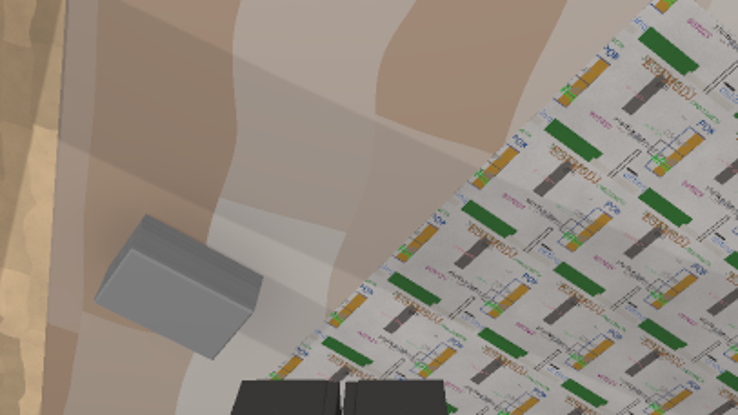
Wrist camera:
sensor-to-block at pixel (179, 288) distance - 484 mm
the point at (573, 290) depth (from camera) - 498 mm
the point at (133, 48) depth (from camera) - 440 mm
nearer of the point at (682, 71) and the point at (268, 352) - the point at (682, 71)
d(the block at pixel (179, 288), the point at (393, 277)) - 100 mm
